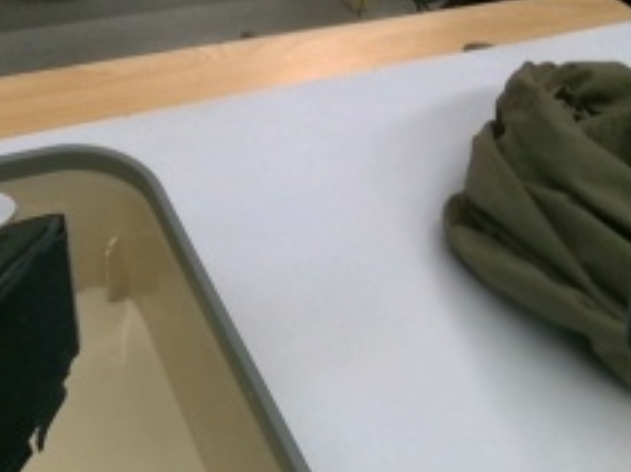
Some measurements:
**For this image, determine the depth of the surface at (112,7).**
About 163.1 cm.

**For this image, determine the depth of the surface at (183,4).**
About 170.1 cm.

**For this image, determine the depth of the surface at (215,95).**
About 48.3 cm.

